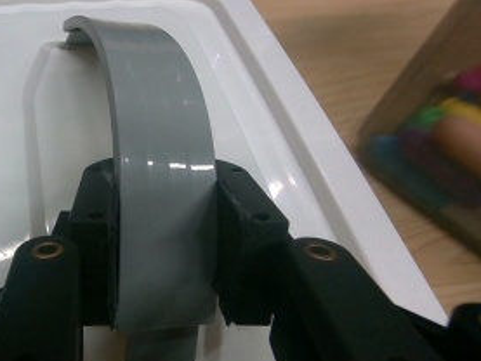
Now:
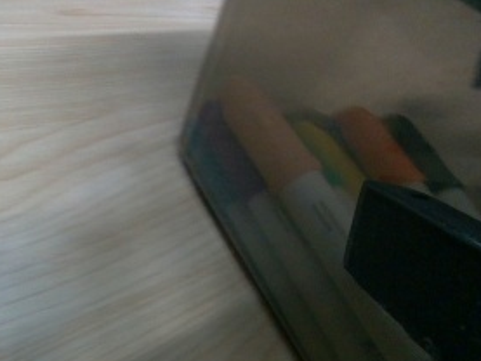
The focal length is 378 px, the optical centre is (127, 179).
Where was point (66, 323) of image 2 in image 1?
hidden
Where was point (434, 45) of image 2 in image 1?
out of view
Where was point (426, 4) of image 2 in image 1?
out of view
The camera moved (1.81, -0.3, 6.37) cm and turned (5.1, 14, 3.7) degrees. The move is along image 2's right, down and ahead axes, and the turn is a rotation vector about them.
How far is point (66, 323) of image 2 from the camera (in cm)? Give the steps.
Match in image 1: hidden, so can't triangulate
Depth ≈ 12.4 cm
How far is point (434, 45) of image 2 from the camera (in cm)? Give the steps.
Match in image 1: out of view, so can't triangulate
Depth ≈ 7.1 cm
